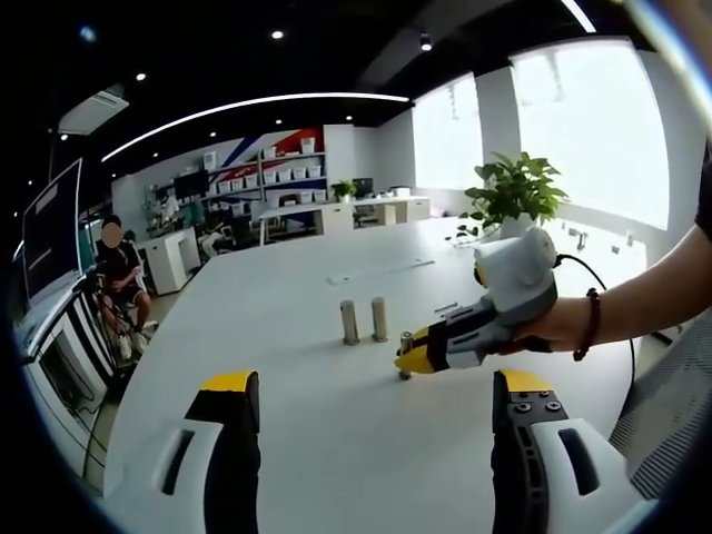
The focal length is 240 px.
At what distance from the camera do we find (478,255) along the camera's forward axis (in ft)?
0.674

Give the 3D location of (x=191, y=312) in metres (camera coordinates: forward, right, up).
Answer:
(0.431, -0.423, -0.096)

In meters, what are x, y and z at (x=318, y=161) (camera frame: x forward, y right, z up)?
(4.949, -1.216, 2.539)

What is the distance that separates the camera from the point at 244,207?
447.2 centimetres

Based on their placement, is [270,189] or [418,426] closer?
[418,426]

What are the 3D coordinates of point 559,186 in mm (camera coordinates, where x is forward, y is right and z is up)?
(1778, 1980, 899)

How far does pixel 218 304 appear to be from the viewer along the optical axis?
471 millimetres

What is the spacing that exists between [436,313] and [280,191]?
5152 mm

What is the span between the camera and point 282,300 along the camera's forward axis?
18.76 inches

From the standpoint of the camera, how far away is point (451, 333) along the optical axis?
0.758ft

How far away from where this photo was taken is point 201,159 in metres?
3.906

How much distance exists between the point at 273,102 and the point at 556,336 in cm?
526.7

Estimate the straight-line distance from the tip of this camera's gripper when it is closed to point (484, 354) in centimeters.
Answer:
13.1

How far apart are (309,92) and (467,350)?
424.3 centimetres

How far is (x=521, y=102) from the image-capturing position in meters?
1.822

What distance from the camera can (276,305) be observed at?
1.503 feet

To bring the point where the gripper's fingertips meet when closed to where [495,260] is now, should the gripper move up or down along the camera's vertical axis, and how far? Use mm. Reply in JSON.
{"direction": "up", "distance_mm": 68}

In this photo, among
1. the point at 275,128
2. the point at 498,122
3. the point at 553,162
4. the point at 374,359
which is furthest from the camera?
the point at 275,128

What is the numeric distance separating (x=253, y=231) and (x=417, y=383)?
4.429m

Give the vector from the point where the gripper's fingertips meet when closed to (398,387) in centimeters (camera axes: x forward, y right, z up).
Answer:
(13.4, 2.9, -7.7)

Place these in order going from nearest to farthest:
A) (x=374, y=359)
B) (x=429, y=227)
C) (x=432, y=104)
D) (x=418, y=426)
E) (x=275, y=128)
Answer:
(x=418, y=426), (x=374, y=359), (x=429, y=227), (x=432, y=104), (x=275, y=128)

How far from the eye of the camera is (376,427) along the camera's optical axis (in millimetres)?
199

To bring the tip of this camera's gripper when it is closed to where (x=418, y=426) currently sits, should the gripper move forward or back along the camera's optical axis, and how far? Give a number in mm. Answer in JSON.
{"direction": "forward", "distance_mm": 80}

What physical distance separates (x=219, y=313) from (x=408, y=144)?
4.914 m

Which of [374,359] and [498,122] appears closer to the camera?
[374,359]

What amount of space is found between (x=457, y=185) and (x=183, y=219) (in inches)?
185.75

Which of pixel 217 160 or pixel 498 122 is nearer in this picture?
pixel 498 122
